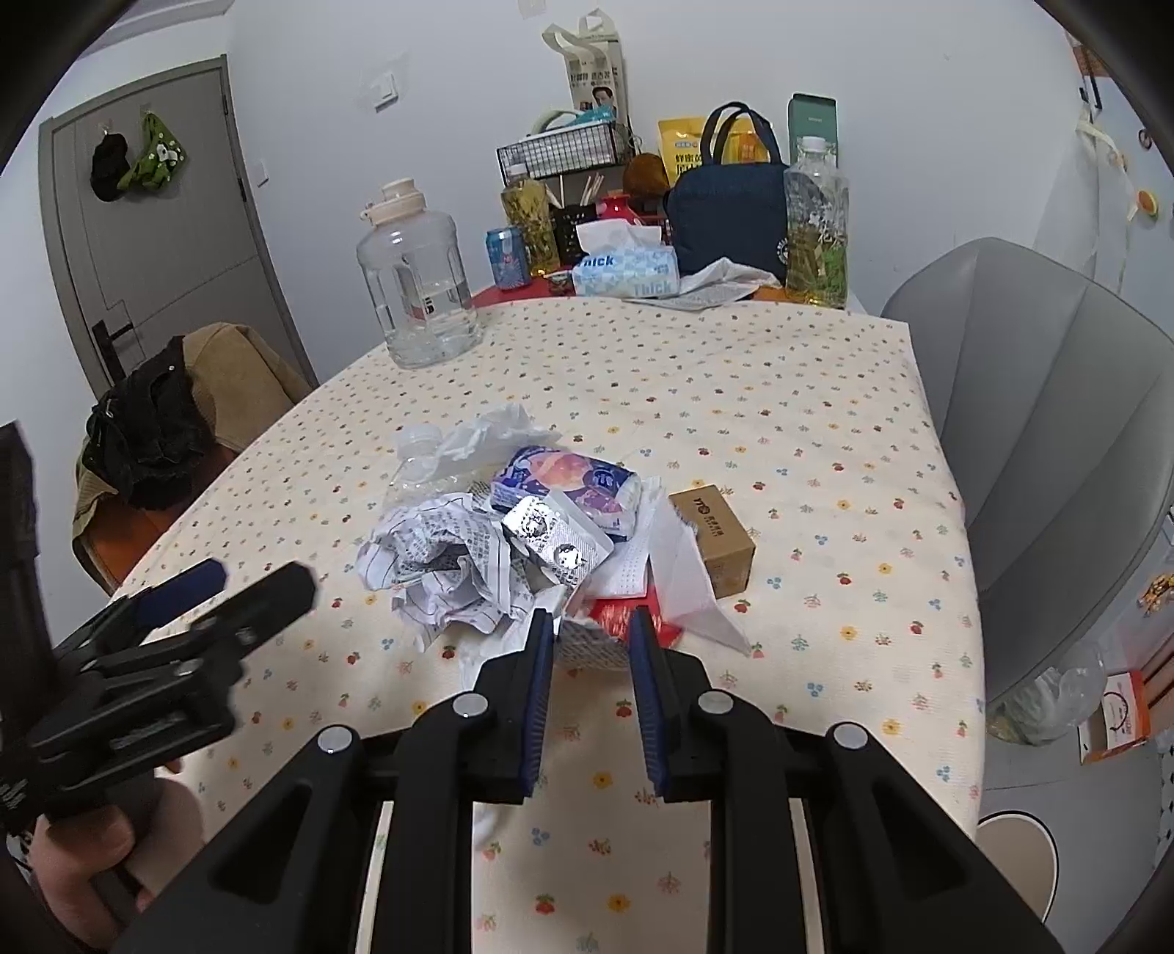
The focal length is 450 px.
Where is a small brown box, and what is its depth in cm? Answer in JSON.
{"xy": [715, 539], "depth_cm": 18.9}
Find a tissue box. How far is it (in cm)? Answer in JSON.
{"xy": [625, 270], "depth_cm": 52.2}
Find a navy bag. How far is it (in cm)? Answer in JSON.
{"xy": [731, 219], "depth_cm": 51.7}
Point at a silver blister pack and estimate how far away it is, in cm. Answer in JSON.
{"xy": [552, 536], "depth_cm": 17.9}
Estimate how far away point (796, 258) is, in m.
0.47
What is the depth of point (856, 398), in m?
0.31
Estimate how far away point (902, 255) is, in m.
0.67
